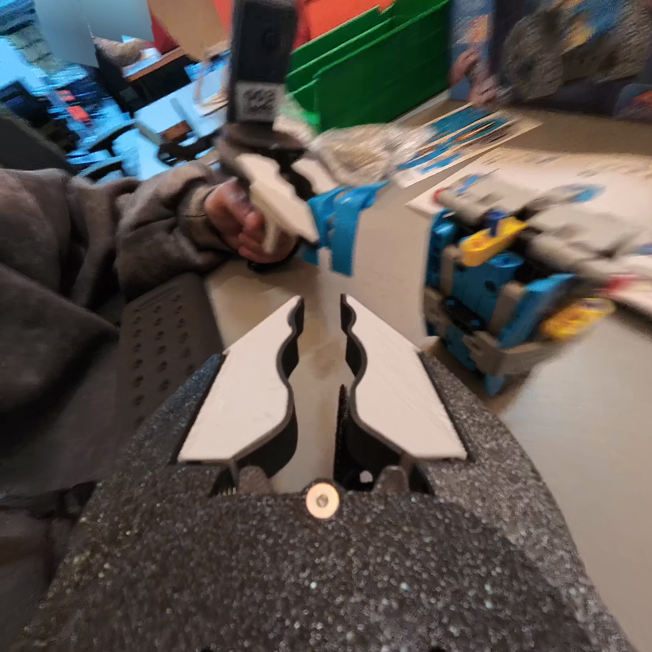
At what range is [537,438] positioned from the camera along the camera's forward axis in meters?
0.155

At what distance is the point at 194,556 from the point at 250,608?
0.48 inches

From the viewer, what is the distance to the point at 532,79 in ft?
1.073

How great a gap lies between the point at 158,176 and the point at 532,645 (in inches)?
16.35

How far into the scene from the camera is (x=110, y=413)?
27.4 cm

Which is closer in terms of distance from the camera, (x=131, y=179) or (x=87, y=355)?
(x=87, y=355)

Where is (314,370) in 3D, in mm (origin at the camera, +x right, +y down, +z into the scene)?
(-9, 36, 220)

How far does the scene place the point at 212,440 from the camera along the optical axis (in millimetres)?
66

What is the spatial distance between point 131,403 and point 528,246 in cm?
28.2

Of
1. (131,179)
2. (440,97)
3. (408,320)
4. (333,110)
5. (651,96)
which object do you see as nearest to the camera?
(408,320)

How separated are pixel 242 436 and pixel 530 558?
2.40 inches

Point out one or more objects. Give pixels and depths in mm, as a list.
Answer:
- model (494, 300): 113 mm
- green bin (370, 70): 378 mm

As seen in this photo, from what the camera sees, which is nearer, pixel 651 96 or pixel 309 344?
pixel 309 344

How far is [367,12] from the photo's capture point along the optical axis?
494mm

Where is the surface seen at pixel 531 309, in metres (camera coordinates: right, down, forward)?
(0.074, -0.006, 0.099)

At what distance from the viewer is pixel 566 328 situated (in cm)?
10.6

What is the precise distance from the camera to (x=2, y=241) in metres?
0.249

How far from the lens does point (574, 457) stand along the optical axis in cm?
14.5
